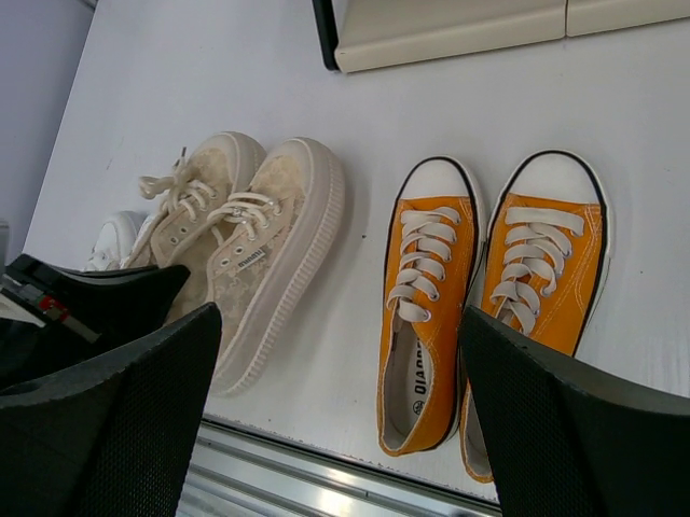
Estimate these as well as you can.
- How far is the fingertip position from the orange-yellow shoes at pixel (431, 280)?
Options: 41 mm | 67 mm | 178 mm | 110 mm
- 178 mm
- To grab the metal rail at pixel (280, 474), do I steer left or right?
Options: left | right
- left
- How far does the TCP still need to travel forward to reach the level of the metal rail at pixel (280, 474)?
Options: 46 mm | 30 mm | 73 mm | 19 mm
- 19 mm
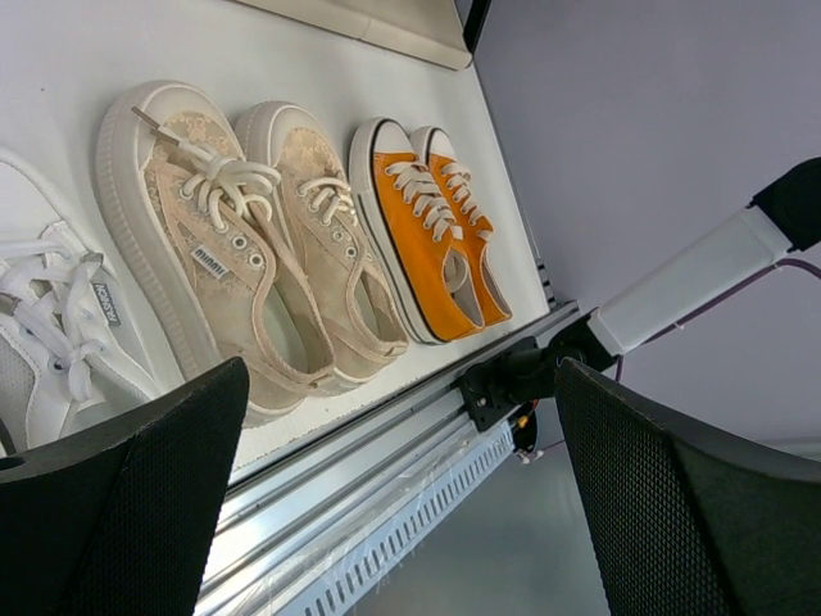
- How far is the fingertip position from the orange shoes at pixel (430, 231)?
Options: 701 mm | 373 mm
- 373 mm
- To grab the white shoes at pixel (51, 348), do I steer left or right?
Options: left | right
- left
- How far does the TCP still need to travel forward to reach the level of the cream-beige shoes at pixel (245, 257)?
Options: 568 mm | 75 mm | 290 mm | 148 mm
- 148 mm
